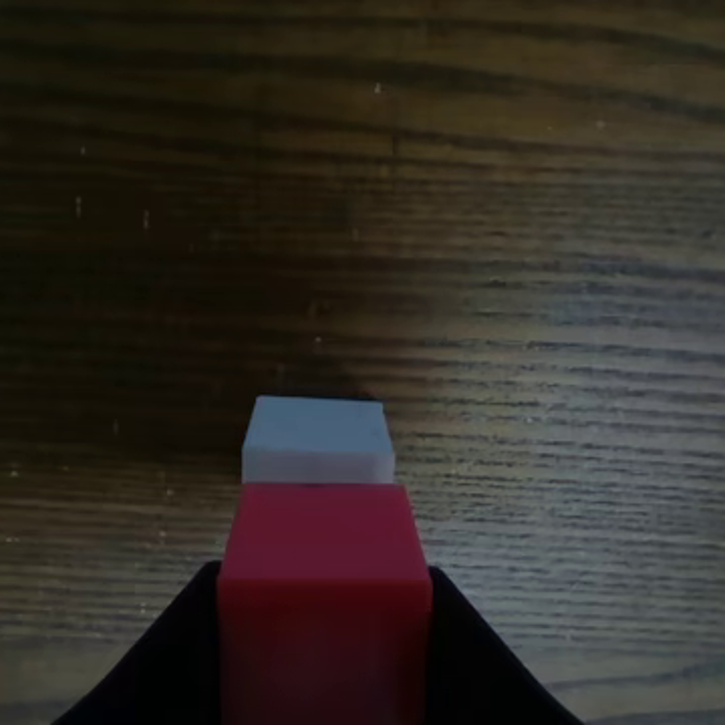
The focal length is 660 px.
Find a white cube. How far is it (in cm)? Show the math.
Pixel: (319, 438)
Edge pixels: (244, 439), (389, 439)
Apparent size = 389 - 244 = 145 px
Real size ≈ 2.6 cm
Depth = focal length * real size / apparent size = 660 * 2.6 / 145 = 11.8 cm
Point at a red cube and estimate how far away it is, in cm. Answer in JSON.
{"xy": [327, 619], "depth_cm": 7.8}
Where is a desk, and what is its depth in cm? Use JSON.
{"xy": [691, 240], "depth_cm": 12.6}
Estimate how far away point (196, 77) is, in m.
0.119
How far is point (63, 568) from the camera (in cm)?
14.5
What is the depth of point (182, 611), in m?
0.083
